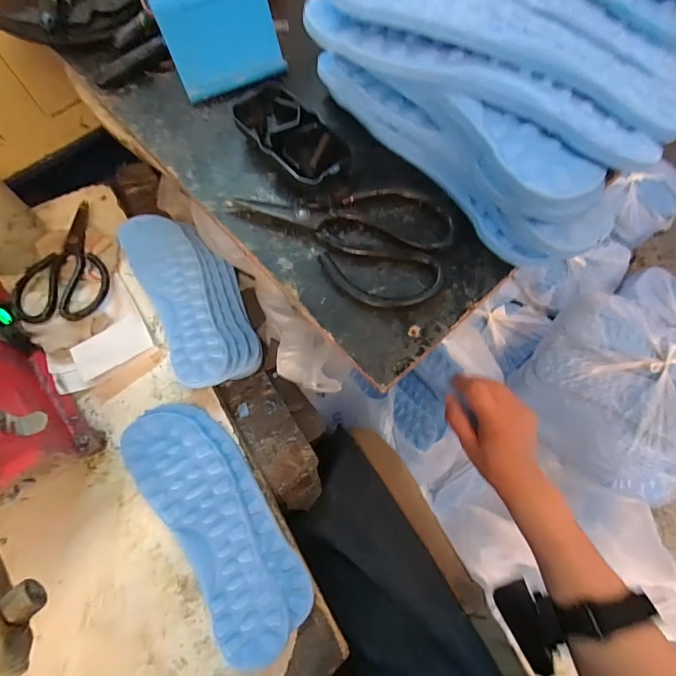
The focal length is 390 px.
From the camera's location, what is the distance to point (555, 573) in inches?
13.60

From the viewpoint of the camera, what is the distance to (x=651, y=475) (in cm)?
78.9

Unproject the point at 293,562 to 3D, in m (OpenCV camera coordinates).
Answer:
(-0.042, 0.214, 0.376)

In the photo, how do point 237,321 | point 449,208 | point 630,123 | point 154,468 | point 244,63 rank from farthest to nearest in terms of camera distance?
point 237,321 > point 154,468 > point 244,63 > point 449,208 > point 630,123

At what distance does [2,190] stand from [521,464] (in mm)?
641

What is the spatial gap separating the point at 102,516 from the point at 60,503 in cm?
4.8

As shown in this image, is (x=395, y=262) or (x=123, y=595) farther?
(x=123, y=595)

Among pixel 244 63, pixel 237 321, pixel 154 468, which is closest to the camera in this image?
pixel 244 63

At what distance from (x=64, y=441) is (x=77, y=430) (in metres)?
0.02

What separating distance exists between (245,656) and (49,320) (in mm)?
402

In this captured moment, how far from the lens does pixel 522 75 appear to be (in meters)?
0.26

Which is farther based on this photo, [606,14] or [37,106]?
[37,106]

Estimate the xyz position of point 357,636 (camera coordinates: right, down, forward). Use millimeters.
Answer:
(19, 287, 380)

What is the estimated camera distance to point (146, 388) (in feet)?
1.49

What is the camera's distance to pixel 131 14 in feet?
1.28

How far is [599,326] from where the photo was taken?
2.312 ft

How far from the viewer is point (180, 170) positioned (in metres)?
0.34

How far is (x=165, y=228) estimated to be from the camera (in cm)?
49.6

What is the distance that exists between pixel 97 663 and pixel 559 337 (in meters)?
0.80

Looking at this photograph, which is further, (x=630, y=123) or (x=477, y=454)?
(x=477, y=454)

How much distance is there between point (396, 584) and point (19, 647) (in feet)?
0.99

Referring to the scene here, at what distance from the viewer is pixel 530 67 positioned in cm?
25.5

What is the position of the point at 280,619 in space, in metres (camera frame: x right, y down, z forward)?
(-0.051, 0.250, 0.350)
